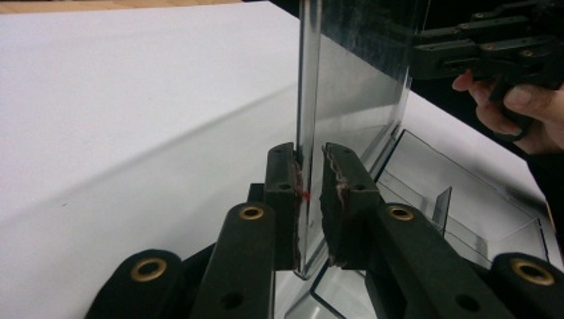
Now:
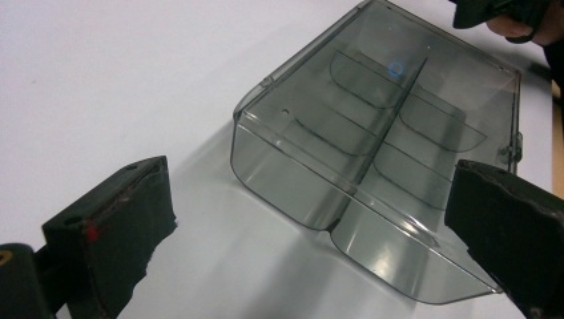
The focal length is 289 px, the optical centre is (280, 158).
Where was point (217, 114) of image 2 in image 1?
hidden
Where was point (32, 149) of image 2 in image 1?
[57, 304]
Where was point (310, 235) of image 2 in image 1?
out of view
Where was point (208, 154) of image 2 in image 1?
hidden
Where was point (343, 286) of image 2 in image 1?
out of view
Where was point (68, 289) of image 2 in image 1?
on the gripper
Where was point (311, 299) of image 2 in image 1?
out of view
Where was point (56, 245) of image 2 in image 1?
on the gripper
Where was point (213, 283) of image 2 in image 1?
out of view
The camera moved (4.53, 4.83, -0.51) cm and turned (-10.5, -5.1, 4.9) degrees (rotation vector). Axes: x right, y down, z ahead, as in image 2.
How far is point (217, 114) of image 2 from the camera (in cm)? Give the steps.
Same point in image 1: hidden, so can't triangulate
Depth ~ 17.9 cm
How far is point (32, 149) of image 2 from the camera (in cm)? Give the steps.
Same point in image 1: (57, 304)
Lens distortion: small
With the camera's turn undone = (57, 304) rotated by (10.5, 5.1, -4.9) degrees = (119, 251)
Disparity in y = 251 - 149 = 102 px
Pixels from centre = 251 - 158 = 93 px
Depth = (focal length * move down - pixels from centre * move ahead) / disparity = (289 * 4.83 - 93 * (-0.51)) / 102 = (1395.87 - (-47.43)) / 102 = 1443.3 / 102 = 14.2 cm
